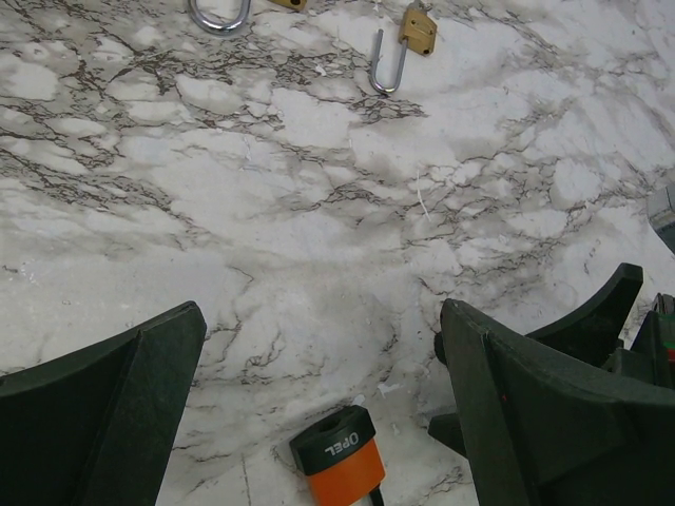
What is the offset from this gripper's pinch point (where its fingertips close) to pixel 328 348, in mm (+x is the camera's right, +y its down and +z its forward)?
(-1, 36, 104)

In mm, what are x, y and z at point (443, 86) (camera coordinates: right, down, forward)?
(85, -143, 342)

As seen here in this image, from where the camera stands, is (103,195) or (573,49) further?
(573,49)

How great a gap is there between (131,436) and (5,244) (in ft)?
0.513

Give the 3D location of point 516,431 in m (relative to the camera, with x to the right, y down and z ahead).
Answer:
(0.038, 0.037, 0.088)

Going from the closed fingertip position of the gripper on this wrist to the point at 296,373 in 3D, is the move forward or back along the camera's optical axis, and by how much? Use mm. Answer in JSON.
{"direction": "forward", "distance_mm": 93}

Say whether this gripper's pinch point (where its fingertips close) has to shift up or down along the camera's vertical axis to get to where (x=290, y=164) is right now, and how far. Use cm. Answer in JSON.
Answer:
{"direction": "up", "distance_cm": 7.9}

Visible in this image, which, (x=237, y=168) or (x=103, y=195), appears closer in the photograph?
(x=103, y=195)

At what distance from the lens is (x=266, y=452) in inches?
8.89

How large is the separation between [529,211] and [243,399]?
10.92 inches

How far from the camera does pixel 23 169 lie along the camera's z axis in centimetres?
20.5

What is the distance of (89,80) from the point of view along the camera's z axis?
227mm

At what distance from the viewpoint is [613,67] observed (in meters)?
0.463

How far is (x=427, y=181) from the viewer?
31.3cm

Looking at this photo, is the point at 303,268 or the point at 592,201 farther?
the point at 592,201

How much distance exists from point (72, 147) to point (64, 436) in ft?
0.632

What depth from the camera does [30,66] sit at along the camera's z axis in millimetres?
216

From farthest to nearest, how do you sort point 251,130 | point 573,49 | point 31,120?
1. point 573,49
2. point 251,130
3. point 31,120

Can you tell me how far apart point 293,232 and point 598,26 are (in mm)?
460

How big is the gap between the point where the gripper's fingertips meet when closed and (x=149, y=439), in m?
0.067

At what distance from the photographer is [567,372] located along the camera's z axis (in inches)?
3.21

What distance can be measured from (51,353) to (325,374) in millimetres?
142

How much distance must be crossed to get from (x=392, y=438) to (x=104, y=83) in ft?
0.884

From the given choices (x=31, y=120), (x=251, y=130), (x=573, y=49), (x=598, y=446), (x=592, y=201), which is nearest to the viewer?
(x=598, y=446)

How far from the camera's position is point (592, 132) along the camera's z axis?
0.419 metres

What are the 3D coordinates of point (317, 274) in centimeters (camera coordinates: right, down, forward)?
(-1.5, 1.0, 26.1)

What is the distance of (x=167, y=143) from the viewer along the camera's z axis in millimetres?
238
